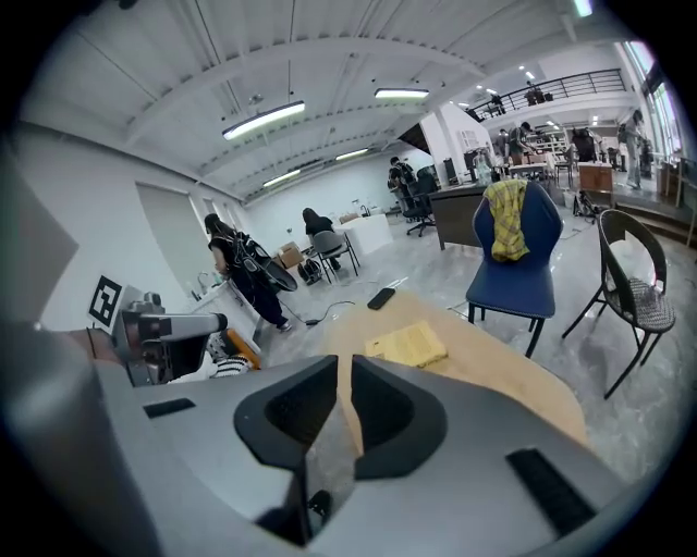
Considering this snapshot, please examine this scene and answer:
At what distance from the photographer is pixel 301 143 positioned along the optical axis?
3330mm

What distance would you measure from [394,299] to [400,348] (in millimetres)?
322

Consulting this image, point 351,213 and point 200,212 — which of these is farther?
point 351,213

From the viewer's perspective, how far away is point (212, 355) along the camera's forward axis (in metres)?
0.947

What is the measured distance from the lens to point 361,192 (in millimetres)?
4966

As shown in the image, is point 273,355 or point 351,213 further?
point 351,213

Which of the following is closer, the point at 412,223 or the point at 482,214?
the point at 482,214

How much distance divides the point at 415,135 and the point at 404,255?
4.754 metres

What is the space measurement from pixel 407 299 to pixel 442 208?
1527 millimetres

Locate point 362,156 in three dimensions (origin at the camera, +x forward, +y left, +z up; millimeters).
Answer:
(4687, -461, 3918)

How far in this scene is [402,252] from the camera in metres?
2.495

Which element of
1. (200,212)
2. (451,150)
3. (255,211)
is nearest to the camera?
(200,212)

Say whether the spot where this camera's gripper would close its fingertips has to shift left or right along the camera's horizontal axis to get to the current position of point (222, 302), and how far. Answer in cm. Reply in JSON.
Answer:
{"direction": "left", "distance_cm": 122.0}

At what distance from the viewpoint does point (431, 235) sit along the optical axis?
8.604 ft

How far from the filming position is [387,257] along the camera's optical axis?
2.579 metres

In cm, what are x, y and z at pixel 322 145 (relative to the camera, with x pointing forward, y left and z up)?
(386.4, 69.4, 364.3)

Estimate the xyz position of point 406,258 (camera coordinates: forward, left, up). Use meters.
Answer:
(2.265, -0.834, 0.254)

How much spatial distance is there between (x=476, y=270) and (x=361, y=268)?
1616 mm

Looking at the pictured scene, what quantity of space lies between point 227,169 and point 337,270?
11.072 ft

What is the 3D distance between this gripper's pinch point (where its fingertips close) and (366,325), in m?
0.643

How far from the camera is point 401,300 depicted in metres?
0.769

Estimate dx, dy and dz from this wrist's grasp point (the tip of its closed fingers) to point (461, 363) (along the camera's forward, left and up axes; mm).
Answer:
(289, -339, -204)

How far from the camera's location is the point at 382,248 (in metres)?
3.021

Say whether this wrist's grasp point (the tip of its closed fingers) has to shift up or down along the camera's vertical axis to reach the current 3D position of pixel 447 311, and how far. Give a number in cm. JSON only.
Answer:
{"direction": "down", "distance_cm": 8.8}

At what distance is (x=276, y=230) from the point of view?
15.670ft

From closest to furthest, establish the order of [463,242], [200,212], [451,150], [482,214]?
1. [482,214]
2. [463,242]
3. [200,212]
4. [451,150]

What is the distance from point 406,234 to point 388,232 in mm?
408
